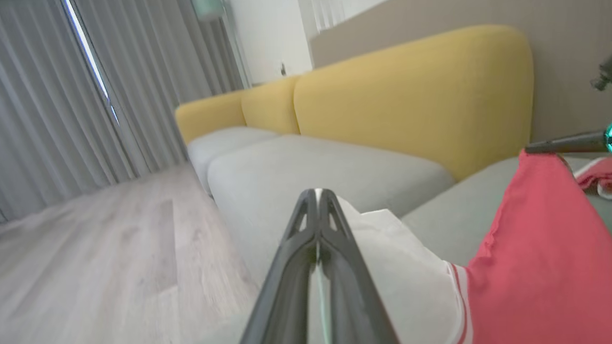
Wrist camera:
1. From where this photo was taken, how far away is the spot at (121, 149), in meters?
About 2.991 m
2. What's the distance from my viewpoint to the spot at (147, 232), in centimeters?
About 158.1 cm
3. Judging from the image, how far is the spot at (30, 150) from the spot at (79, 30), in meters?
About 1.320 m
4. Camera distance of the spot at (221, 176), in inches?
About 44.0 in
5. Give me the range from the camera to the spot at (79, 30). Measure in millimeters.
About 2626 mm
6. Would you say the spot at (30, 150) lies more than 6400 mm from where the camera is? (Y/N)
N
